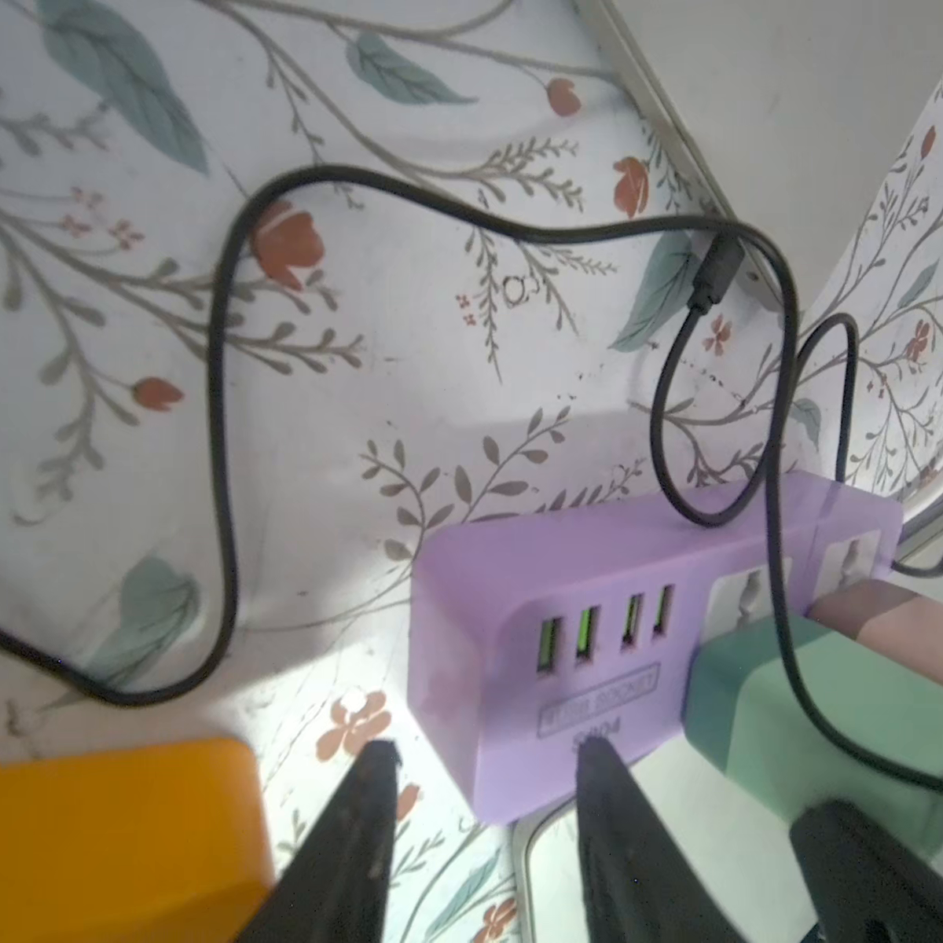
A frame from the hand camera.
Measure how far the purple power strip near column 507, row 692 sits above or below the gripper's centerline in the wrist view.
Shift 0.8 centimetres up to line up.
